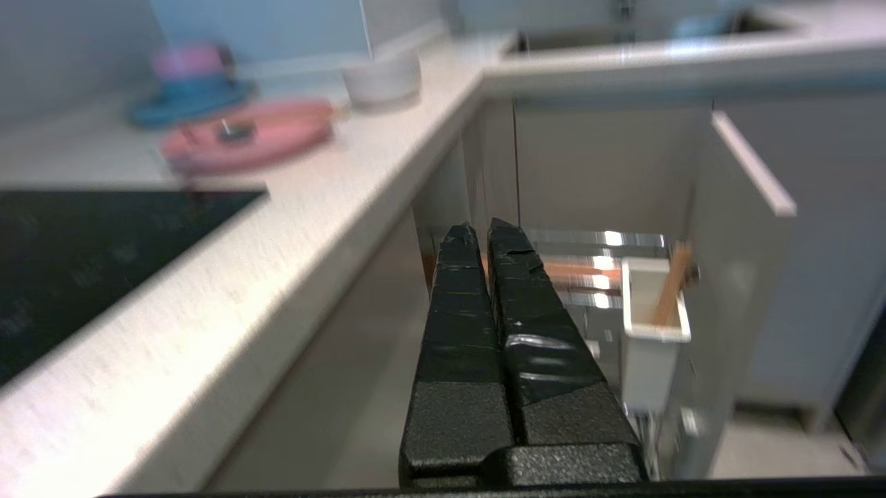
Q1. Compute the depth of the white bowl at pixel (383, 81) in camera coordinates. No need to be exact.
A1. About 597 mm.

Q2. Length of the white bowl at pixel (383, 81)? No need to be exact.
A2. Roughly 102 mm at its longest.

